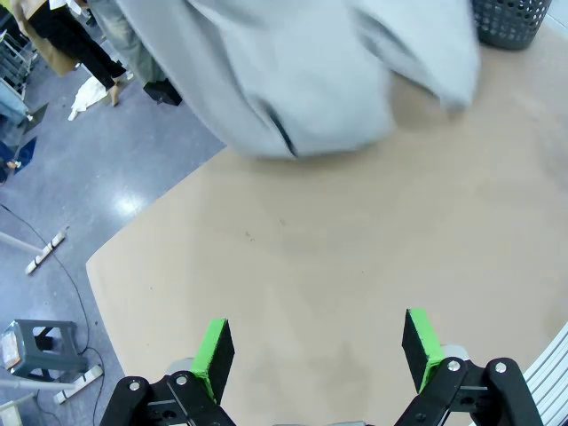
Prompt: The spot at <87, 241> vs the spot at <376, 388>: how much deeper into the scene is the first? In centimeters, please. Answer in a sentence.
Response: Subtracting the depth of the spot at <376, 388> from that of the spot at <87, 241> gives 130.3 cm.

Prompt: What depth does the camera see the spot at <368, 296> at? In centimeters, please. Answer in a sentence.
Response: The scene depth at the spot at <368, 296> is 40.9 cm.

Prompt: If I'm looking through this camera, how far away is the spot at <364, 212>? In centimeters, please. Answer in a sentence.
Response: In camera coordinates, the spot at <364, 212> has a depth of 45.3 cm.

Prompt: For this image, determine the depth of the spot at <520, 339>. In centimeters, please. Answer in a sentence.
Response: The depth of the spot at <520, 339> is 32.9 cm.

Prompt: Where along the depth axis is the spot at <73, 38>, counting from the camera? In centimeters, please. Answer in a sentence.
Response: The depth of the spot at <73, 38> is 153.2 cm.

